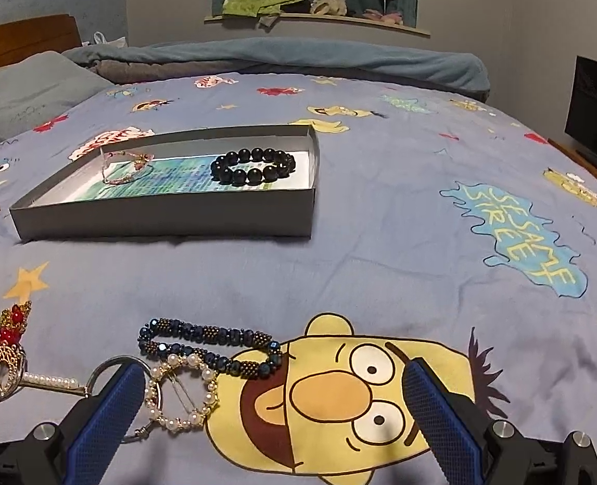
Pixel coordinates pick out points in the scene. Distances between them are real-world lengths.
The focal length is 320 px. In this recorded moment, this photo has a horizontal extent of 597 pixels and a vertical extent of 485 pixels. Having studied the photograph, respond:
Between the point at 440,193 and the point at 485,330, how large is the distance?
0.177m

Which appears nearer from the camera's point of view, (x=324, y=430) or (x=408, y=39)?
(x=324, y=430)

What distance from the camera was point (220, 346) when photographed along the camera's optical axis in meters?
0.158

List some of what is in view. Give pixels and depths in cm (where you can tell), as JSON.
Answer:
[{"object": "pearl ring brooch", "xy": [183, 394]}, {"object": "thin pink bracelet", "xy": [123, 166]}, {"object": "black bead bracelet", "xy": [253, 166]}, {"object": "bedspread", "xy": [378, 246], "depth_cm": 22.4}, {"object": "folded blanket", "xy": [274, 56], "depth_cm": 109.8}, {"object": "blue bead bracelet", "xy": [217, 345]}]

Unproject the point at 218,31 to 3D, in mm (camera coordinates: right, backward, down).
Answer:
(-543, -1961, -1595)

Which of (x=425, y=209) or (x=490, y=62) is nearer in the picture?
(x=425, y=209)

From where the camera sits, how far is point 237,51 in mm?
1086

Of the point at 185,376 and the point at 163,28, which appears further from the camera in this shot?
the point at 163,28

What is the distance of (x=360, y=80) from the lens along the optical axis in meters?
1.052

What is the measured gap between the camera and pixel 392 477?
0.105 metres

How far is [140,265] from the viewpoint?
205 millimetres

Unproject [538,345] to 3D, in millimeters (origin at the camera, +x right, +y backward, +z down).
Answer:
(156, -155, 60)

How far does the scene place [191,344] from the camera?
0.159 metres

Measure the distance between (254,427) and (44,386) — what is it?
133 mm

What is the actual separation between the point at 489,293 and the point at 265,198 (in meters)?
0.163

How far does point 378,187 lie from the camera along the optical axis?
306 mm

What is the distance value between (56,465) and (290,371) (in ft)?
0.381

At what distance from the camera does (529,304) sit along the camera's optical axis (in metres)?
0.180
